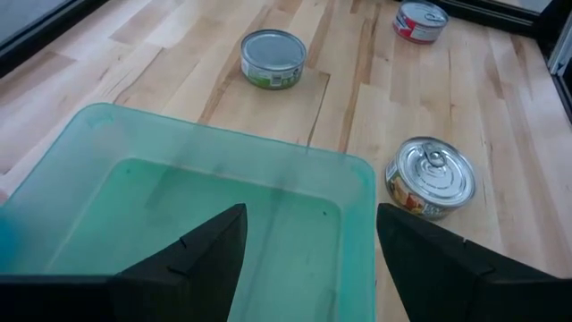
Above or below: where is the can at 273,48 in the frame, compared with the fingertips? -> above
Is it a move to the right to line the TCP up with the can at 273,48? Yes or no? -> no
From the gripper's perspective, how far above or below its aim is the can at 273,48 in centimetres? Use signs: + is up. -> 6.8
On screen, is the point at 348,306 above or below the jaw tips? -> below
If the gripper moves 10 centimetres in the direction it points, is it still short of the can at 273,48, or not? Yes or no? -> yes
